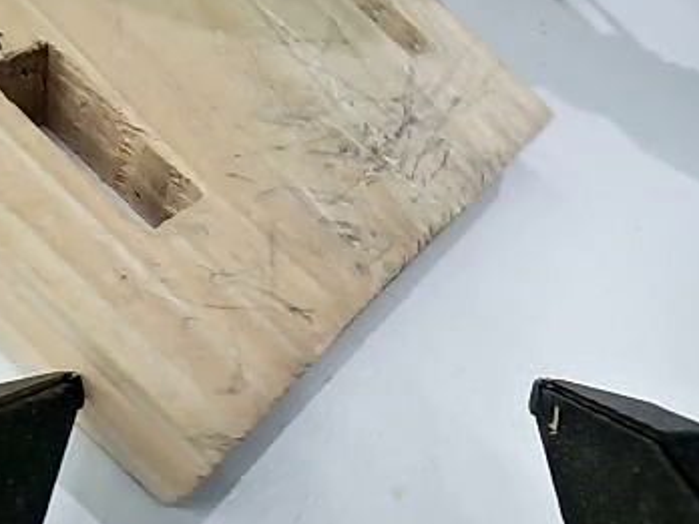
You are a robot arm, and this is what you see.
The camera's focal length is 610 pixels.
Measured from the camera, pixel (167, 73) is 12.9 cm away.
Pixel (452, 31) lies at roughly 19.0 cm from the camera.
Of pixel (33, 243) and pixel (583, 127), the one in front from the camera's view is pixel (33, 243).
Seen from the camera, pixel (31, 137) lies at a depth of 11.0 cm.
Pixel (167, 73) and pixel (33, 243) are 4.7 cm apart.
